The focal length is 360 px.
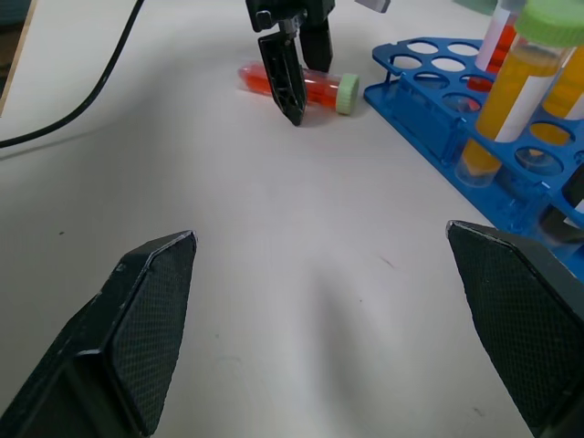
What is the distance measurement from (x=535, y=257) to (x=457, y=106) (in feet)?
0.72

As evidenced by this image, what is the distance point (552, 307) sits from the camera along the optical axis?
6.2cm

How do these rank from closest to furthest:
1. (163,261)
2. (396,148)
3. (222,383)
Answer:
1. (163,261)
2. (222,383)
3. (396,148)

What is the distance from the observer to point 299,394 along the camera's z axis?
0.531 ft

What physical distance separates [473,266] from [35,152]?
30.6 cm

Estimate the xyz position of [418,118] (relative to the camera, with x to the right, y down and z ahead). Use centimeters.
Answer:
(10.0, -7.7, 27.4)

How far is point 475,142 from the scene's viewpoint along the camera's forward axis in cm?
24.0

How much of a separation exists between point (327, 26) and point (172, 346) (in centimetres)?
30.5

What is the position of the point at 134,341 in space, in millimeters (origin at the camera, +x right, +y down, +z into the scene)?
(-27, 22, 63)

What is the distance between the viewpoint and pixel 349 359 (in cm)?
17.3

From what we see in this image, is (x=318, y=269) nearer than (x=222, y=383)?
No

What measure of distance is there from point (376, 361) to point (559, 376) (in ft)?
0.39

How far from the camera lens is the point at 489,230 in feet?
0.28

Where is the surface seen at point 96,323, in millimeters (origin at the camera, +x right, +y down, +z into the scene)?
(-31, 17, 59)

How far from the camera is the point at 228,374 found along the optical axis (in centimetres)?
16.7

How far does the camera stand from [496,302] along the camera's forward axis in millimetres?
77

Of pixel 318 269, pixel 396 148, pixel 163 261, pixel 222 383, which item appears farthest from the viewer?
pixel 396 148

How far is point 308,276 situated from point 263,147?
0.405 feet

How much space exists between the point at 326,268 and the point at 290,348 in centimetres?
5.2

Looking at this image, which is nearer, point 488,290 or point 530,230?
point 488,290

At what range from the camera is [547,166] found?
22.1 cm

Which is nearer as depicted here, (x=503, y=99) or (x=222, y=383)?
(x=222, y=383)

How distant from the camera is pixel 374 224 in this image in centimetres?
23.4
